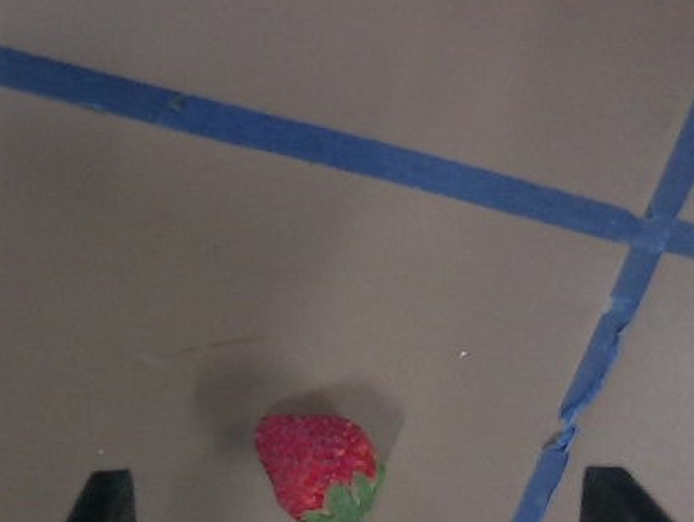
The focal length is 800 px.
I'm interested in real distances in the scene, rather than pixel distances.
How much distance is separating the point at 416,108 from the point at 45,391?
132 millimetres

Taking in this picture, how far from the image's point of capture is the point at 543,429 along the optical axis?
24.9 cm

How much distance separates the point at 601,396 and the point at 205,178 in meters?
0.137

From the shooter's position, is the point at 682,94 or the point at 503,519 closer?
the point at 682,94

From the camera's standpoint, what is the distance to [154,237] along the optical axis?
21.5cm

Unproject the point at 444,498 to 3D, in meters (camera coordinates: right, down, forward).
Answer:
(0.031, 0.076, 0.253)

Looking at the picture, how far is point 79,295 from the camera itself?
21.7 cm

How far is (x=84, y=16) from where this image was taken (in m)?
0.197

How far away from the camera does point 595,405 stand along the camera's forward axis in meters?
0.249

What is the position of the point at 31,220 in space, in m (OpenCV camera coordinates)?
(-0.084, -0.011, 0.210)

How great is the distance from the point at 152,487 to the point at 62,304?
0.210ft

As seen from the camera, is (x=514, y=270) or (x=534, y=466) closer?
(x=514, y=270)

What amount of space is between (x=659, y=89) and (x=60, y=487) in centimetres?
20.5

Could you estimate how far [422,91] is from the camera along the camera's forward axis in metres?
0.213

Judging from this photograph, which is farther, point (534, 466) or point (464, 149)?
point (534, 466)

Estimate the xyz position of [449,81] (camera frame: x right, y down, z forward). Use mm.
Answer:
(26, -47, 213)

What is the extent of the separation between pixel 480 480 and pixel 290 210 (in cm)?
10.7

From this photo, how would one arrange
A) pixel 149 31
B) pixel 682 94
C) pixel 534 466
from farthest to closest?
pixel 534 466 > pixel 682 94 > pixel 149 31

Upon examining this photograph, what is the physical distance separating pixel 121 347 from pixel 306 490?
0.217ft

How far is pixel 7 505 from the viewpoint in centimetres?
23.5

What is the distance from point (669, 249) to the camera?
23.6 centimetres

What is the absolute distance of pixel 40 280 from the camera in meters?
0.215

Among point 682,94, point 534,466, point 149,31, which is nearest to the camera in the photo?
point 149,31
